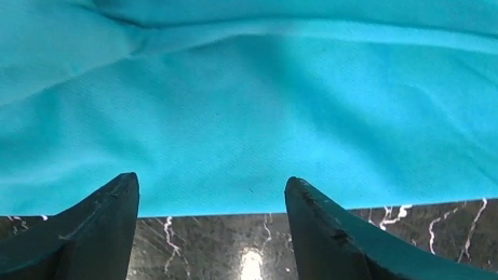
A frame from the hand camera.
How far apart are the jaw tips and the teal cloth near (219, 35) in cm? Roughly is fine. Digits only.
=> 7
